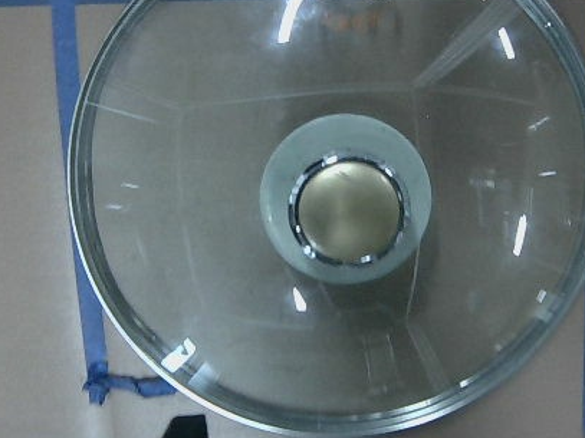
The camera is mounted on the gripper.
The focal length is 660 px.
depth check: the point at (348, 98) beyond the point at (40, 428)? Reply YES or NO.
NO
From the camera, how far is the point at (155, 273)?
337 millimetres
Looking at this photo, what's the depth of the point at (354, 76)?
315 millimetres
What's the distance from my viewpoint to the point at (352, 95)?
316 millimetres
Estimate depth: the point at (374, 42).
311 millimetres
